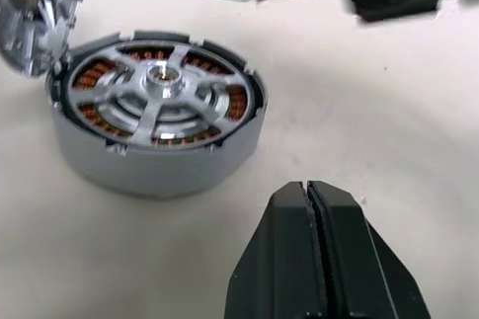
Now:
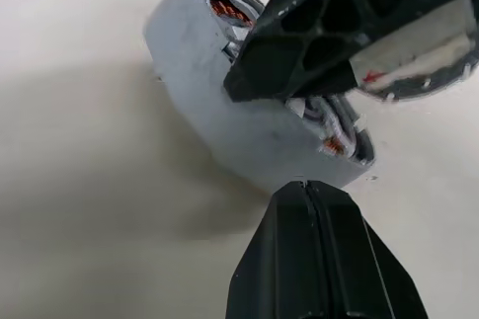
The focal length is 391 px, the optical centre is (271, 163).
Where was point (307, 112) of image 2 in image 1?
moved
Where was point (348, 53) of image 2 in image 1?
moved
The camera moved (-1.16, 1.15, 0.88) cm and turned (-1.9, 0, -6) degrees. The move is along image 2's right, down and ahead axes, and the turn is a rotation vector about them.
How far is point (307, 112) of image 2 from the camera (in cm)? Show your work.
Same point in image 1: it moved, so can't triangulate
Depth by eye ~ 11.3 cm
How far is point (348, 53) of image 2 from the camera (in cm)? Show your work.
Same point in image 1: it moved, so can't triangulate
Depth by eye ~ 8.8 cm
